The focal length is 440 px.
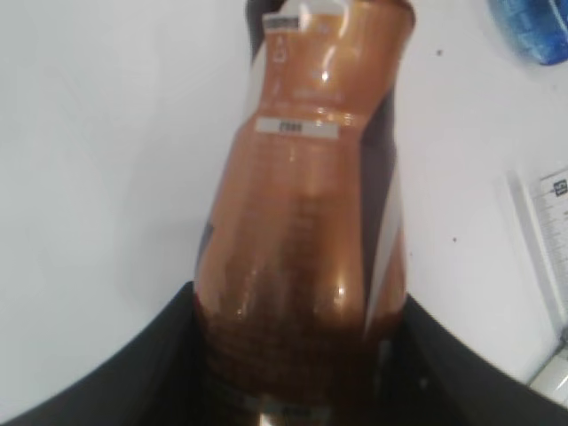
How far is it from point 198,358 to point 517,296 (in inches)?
4.80

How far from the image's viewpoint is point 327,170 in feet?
0.28

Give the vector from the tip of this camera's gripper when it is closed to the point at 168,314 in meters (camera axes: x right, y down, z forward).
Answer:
(-0.028, -0.006, -0.023)

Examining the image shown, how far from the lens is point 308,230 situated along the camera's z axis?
0.278 feet

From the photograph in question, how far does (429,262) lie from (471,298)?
0.02 meters

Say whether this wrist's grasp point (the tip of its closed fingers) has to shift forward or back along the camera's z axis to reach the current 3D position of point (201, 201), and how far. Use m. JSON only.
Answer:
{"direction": "forward", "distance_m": 0.020}

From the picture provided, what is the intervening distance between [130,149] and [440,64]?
4.10 inches

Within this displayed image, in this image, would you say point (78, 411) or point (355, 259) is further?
point (355, 259)

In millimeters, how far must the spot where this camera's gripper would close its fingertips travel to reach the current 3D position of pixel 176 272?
44

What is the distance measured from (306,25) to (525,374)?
155 mm

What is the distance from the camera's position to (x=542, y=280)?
6.36 inches

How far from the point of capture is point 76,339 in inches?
5.51

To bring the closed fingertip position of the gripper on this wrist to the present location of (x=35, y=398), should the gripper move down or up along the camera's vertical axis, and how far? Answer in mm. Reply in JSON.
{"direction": "down", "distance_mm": 32}

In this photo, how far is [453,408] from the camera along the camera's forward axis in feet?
0.22

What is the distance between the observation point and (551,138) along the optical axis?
0.512ft

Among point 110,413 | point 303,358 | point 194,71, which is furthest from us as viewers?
point 194,71

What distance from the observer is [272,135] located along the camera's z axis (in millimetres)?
88

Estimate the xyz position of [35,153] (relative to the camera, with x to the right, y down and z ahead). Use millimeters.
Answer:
(-74, -13, 131)

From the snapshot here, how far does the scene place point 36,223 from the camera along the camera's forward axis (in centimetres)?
13.4

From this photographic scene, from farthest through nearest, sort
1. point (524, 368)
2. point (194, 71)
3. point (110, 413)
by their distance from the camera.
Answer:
point (524, 368), point (194, 71), point (110, 413)

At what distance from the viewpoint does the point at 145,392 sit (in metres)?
0.07

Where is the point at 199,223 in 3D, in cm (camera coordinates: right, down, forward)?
(-2.7, 0.8, 14.1)

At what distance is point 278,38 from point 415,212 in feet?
0.29

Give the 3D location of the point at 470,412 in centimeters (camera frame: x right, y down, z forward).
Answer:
(2.7, 3.1, 6.4)

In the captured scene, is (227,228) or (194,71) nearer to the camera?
(227,228)

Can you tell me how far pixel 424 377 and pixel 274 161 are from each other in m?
0.05

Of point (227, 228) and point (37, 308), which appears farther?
point (37, 308)
